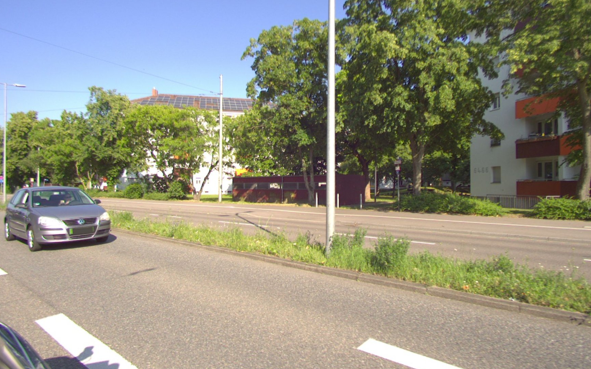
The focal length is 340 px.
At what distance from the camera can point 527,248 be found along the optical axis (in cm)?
812

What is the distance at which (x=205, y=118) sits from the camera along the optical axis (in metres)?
29.8

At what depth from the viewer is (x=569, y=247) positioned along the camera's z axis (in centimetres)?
839

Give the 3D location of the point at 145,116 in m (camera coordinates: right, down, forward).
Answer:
(-14.42, -6.30, 32.22)

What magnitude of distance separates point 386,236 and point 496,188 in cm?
1939

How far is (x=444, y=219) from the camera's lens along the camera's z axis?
46.7ft

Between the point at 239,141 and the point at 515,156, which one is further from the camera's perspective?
the point at 239,141

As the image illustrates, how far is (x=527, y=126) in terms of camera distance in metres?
22.9

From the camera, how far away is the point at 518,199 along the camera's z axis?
925 inches

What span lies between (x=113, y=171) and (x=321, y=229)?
3817 cm

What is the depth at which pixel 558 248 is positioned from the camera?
818 centimetres

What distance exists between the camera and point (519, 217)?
14520mm

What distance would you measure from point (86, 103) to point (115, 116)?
14.3 feet

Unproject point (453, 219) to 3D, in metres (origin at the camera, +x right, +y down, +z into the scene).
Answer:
(6.42, 1.39, 13.90)

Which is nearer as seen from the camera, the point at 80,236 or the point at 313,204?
the point at 80,236

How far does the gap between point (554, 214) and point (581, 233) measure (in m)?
4.10

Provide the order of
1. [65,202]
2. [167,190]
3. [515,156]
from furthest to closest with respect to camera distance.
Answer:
[167,190], [515,156], [65,202]

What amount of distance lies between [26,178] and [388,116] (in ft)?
272

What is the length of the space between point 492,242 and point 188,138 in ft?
81.8

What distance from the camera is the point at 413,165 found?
18.2 metres

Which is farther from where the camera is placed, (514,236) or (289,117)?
(289,117)

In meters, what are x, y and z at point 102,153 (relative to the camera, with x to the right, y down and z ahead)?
(-22.67, -3.49, 39.49)

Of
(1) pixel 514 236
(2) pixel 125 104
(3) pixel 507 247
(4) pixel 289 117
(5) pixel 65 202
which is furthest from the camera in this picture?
(2) pixel 125 104
